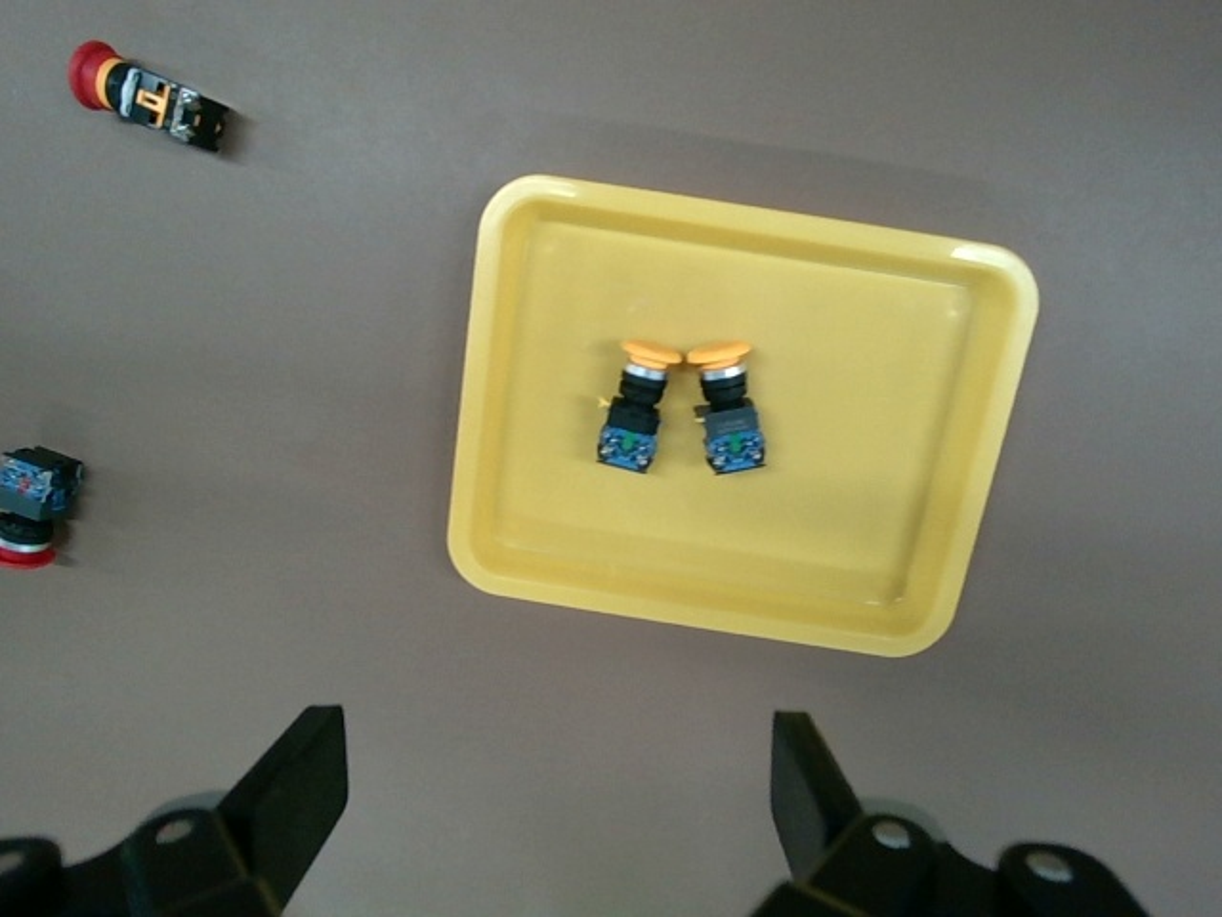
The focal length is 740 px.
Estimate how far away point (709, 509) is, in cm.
50.2
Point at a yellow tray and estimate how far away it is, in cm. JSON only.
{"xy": [888, 335], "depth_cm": 46.8}
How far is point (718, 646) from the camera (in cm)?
52.6
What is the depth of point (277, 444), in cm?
50.6
